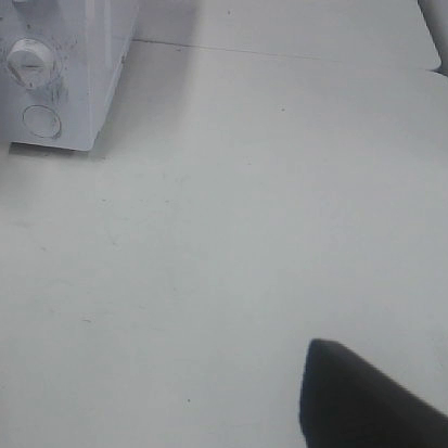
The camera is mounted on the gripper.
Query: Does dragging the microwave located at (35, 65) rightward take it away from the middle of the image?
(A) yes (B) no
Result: (B)
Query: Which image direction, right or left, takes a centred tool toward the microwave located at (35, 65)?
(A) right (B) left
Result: (B)
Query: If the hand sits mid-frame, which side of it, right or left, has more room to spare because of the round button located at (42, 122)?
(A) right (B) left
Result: (A)
